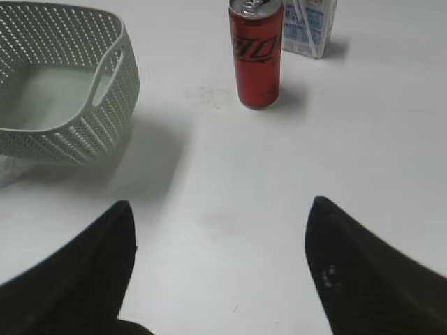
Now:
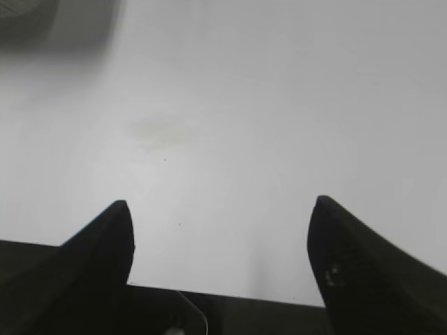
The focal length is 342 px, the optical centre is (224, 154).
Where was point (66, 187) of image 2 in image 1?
[137, 265]
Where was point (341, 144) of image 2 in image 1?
[388, 239]
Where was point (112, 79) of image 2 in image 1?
[182, 173]
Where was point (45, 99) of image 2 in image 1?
[127, 188]
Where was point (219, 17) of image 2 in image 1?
[273, 125]
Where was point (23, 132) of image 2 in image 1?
hidden
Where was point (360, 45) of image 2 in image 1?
[398, 150]
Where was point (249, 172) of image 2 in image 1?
[300, 261]
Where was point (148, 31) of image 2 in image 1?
[214, 135]
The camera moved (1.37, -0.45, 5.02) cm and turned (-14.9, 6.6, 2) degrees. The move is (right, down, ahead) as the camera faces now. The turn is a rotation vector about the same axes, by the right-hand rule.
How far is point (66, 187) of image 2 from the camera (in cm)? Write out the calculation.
In image 1: (137, 265)
Lens distortion: small
Without the rotation = (137, 265) rotated by (14.9, -6.6, -2) degrees = (101, 178)
Disparity in x = 101 - 66 = 35 px
Pixels from centre = 101 - 224 = -123 px
Depth = (focal length * move right - pixels from centre * move ahead) / disparity = (342 * 1.37 - (-123) * 5.02) / 35 = (468.54 - (-617.46)) / 35 = 1086 / 35 = 31.0 cm
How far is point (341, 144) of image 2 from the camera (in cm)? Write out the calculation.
In image 1: (388, 239)
Lens distortion: small
Without the rotation = (388, 239) rotated by (14.9, -6.6, -2) degrees = (339, 142)
Disparity in x = 339 - 341 = -2 px, too small to triangulate
Estimated depth ≈ 32.4 cm
